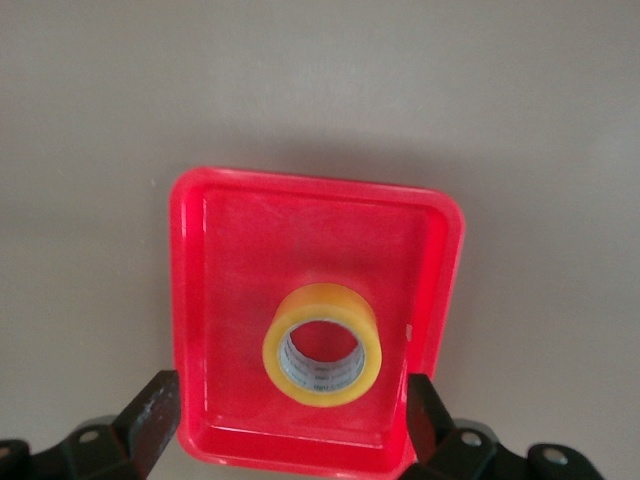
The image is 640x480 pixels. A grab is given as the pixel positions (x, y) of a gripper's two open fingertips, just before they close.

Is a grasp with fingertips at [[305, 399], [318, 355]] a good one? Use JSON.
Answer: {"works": true}

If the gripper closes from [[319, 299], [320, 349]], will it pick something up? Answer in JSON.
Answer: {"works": false, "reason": "too_narrow"}

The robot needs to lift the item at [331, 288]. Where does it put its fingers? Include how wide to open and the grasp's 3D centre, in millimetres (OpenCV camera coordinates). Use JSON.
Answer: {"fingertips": [[348, 343], [388, 347]], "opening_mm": 41, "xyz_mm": [47, 105, 392]}

